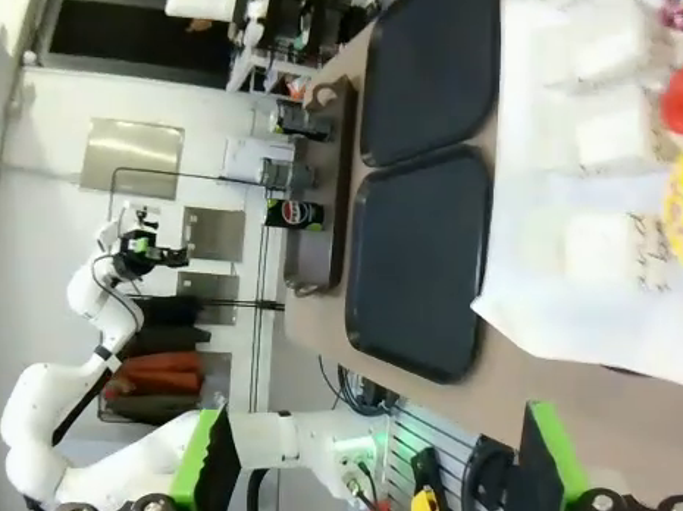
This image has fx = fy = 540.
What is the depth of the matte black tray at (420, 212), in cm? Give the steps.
Real size: about 26.2 cm
Opposite edges: (407, 369), (426, 157)
Size in pixels = sqrt((426 - 407)^2 + (369 - 157)^2) = 213 px
Distance from the camera = focal length * real size / size in pixels = 540 * 26.2 / 213 = 66.4 cm
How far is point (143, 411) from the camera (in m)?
3.976
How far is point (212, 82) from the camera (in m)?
4.186
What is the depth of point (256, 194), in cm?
430.1
